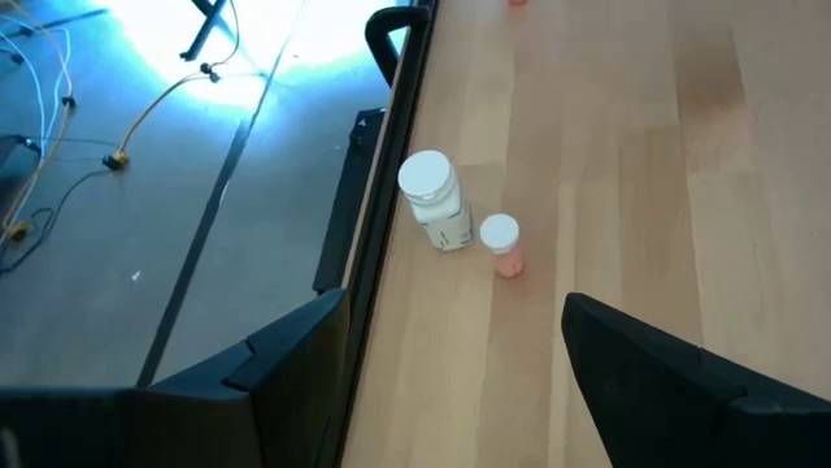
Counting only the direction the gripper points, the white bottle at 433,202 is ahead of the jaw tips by 19.3 cm.
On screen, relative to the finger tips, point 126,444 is lower.
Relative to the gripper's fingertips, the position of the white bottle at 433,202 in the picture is higher.
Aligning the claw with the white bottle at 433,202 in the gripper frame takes 0.1 cm left and 2.3 cm down.
